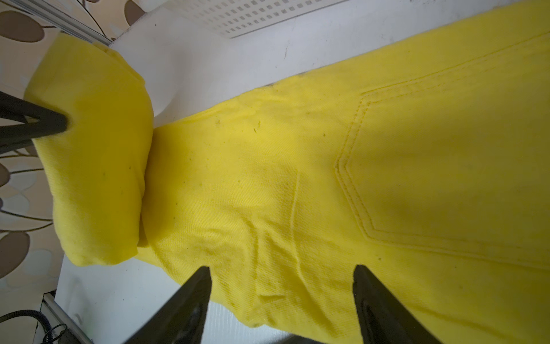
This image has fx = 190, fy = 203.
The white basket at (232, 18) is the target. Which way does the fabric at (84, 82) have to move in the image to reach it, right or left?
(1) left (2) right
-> 2
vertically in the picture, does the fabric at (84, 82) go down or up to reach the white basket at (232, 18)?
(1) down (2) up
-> 2
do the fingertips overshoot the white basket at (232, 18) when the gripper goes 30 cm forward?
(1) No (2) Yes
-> 2
